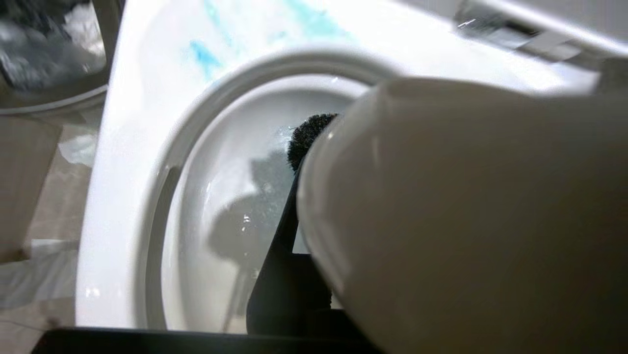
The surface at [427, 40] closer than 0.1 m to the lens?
nope
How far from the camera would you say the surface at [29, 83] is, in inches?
14.4
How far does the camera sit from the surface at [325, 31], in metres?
0.249
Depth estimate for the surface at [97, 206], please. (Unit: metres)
0.244
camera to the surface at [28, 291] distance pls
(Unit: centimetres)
51.4
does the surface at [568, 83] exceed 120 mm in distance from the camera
yep
